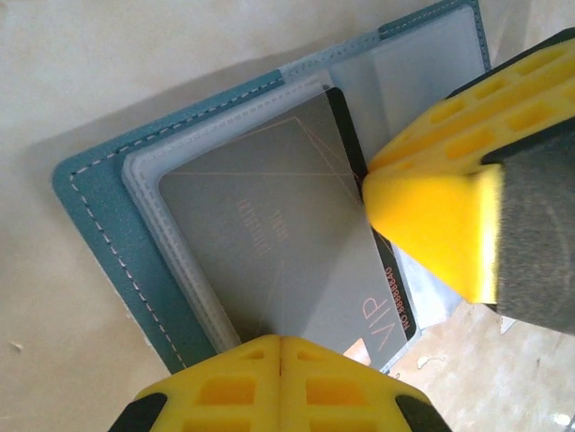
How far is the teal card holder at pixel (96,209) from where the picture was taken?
7.3 centimeters.
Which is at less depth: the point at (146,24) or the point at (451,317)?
The point at (146,24).
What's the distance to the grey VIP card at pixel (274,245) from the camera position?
9.1 centimeters.
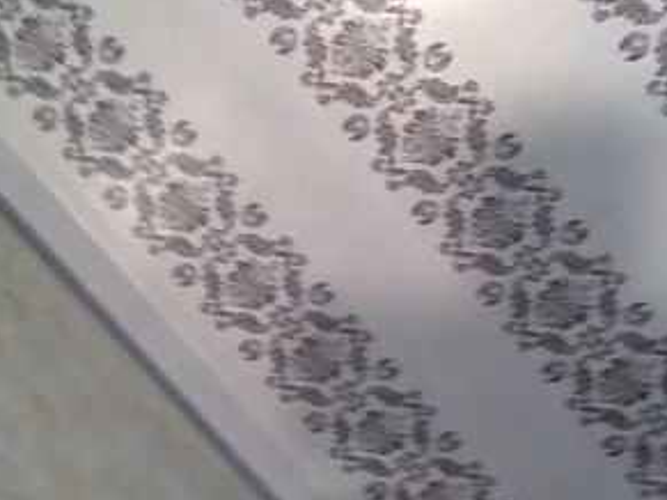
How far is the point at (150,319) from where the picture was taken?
54.2 centimeters.
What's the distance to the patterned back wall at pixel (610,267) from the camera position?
50.0 centimeters.
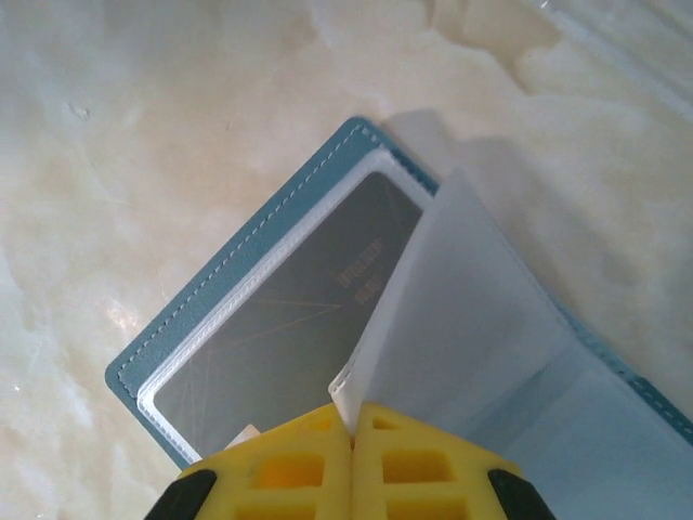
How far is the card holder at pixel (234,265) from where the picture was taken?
11.8 centimeters.
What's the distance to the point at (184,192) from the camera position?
12.6 centimeters.
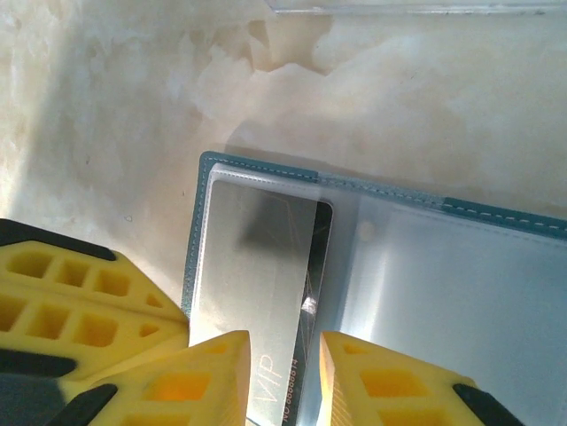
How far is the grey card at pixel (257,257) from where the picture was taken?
13.7 centimeters.
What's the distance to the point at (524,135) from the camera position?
9.2 centimeters.
